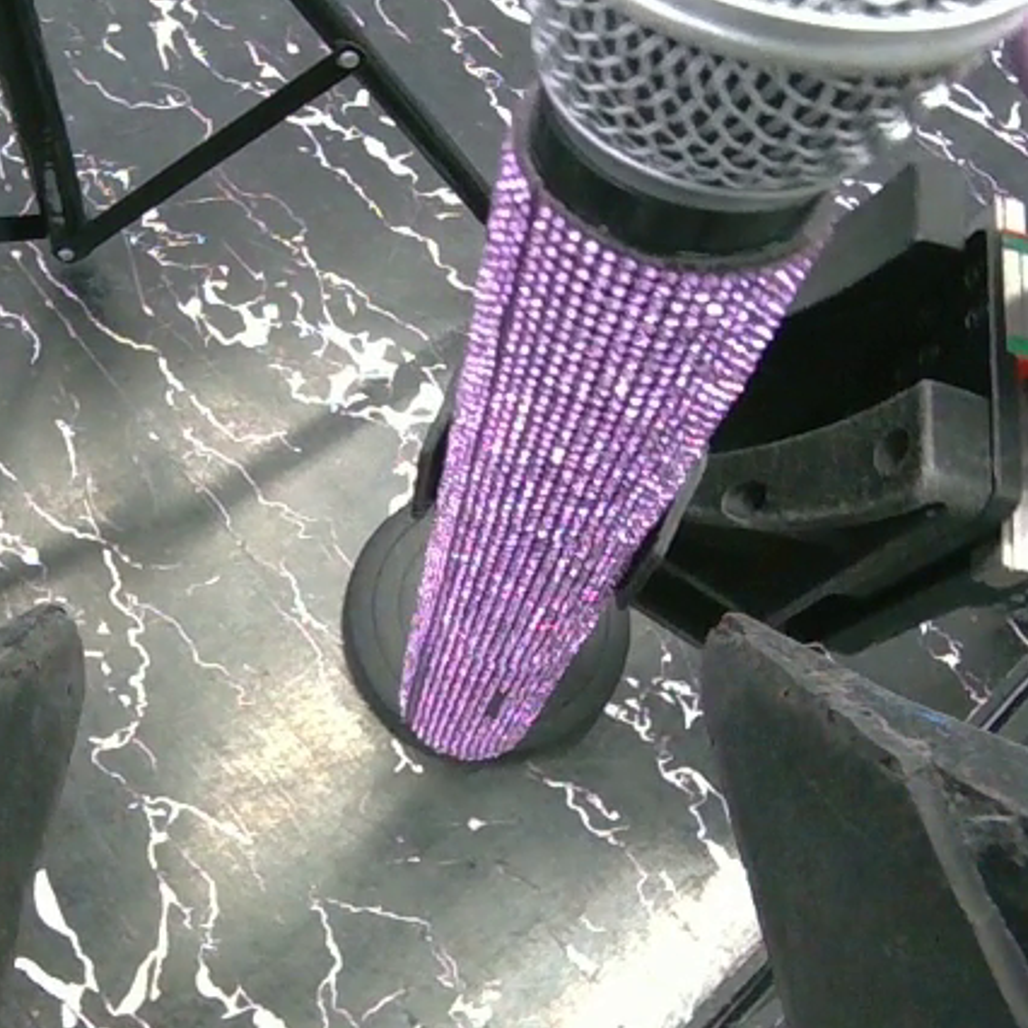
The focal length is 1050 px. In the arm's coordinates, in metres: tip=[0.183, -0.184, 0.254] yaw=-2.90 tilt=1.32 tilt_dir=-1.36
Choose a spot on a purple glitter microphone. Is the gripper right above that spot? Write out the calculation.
Purple glitter microphone: pixel (746, 37)
Going straight down, the gripper lands at: (312, 850)
Gap right in the image ≈ 0.026 m
Gap up in the image ≈ 0.035 m
Image right, in the arm's axes = (cos(yaw), sin(yaw)) = (cos(-2.90), sin(-2.90)) = (-0.971, -0.239)
Image up, in the arm's axes = (-sin(yaw), cos(yaw)) = (0.239, -0.971)
Move = gap right × image right + gap up × image up = 0.026 × (-0.971, -0.239) + 0.035 × (0.239, -0.971) = (-0.017, -0.040) m
New position = tip + move = (0.183, -0.184) + (-0.017, -0.040) = (0.166, -0.224) m
Length of the move = √((-0.017)² + (-0.040)²) = 0.043 m
Lined up (within 0.02 m)? 0.043 ≥ 0.02, so no
